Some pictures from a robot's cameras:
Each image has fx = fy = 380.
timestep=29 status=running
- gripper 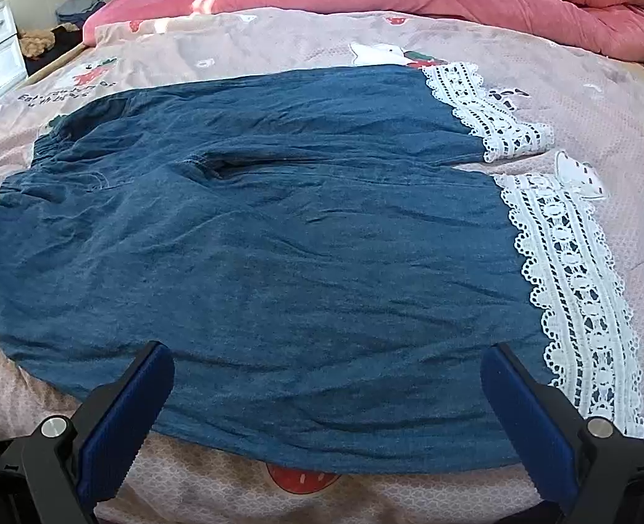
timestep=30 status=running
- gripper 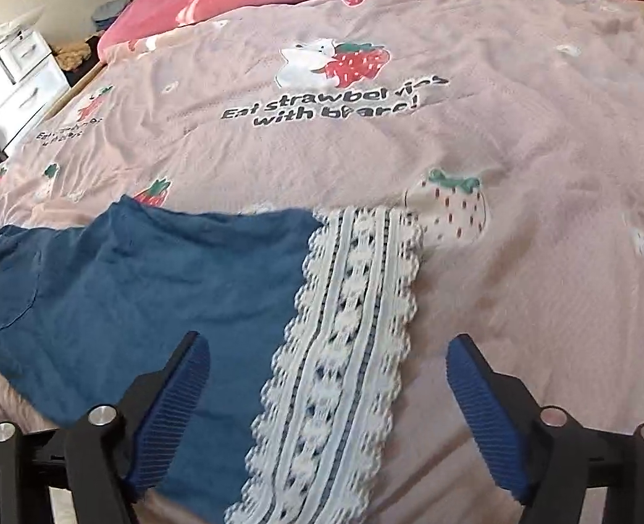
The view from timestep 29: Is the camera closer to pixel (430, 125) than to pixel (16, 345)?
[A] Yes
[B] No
B
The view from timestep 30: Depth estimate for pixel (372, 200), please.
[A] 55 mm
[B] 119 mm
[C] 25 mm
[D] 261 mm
D
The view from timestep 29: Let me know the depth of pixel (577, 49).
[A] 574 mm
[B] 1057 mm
A
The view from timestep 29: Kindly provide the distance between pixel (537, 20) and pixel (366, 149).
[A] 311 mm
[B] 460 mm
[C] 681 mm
C
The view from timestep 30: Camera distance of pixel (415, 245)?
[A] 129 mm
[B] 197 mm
B
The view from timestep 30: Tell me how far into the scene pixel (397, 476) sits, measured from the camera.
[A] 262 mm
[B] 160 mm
B
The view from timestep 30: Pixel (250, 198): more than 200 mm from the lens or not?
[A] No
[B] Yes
B
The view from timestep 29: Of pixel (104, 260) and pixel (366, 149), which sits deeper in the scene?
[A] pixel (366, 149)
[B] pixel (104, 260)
A
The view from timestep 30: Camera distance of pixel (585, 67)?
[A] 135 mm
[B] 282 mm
B
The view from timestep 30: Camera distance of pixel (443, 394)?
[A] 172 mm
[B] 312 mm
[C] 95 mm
A
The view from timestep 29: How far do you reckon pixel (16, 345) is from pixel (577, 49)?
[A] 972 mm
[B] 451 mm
A
